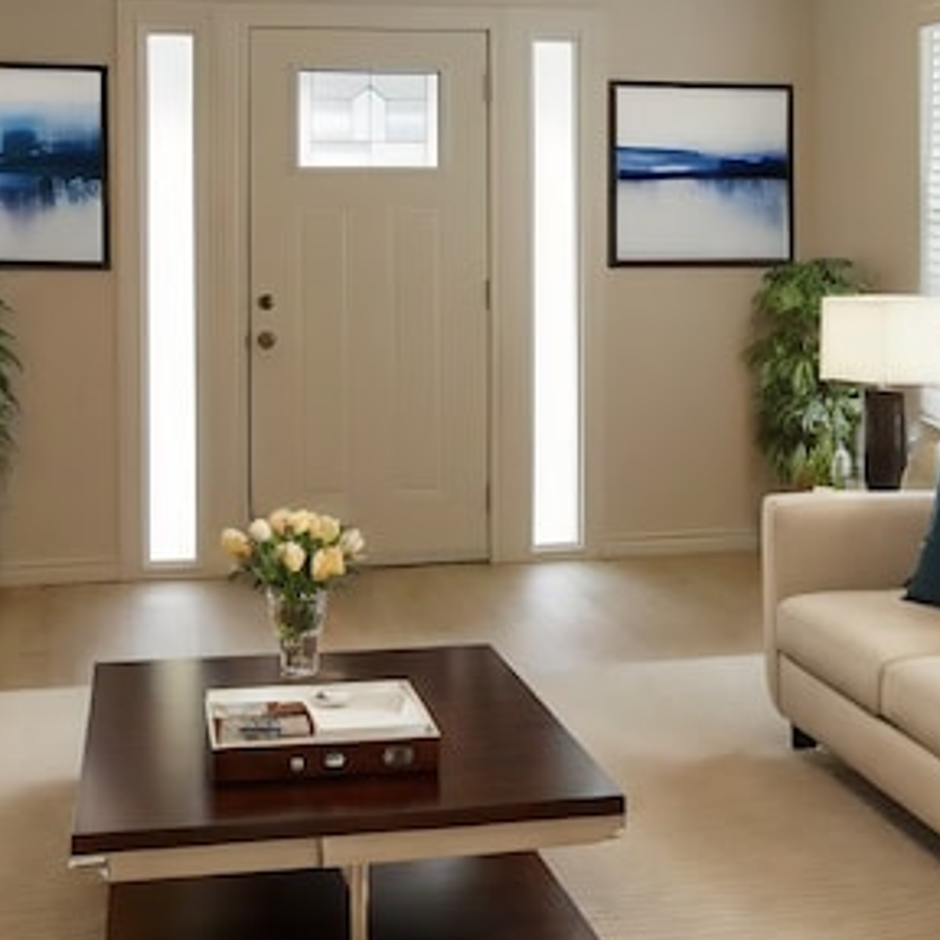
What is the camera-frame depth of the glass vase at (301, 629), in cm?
339.0
